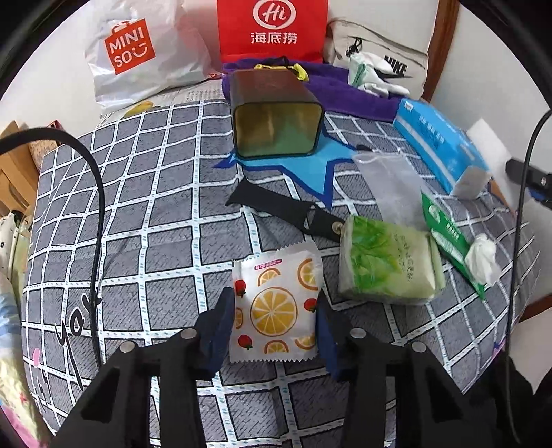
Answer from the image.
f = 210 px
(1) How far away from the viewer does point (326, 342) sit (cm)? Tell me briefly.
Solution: I'd say 8.1 cm.
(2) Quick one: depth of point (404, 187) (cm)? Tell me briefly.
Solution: I'd estimate 17.7 cm.
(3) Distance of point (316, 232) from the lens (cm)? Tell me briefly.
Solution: Roughly 15.0 cm from the viewpoint.
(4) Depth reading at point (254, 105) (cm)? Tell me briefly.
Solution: It's 14.6 cm away.
